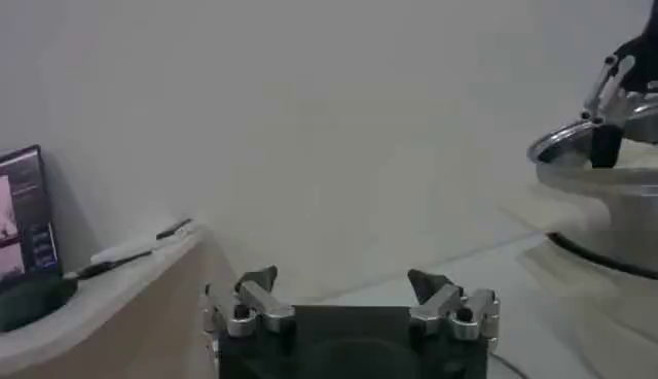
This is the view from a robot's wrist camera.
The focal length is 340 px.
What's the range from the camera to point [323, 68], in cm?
57.1 cm
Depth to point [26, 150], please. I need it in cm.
61.2 cm
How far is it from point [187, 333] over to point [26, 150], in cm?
45.0 cm
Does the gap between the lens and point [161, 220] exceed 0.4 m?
Yes
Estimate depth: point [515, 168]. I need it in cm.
59.5 cm
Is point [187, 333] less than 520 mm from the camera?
No
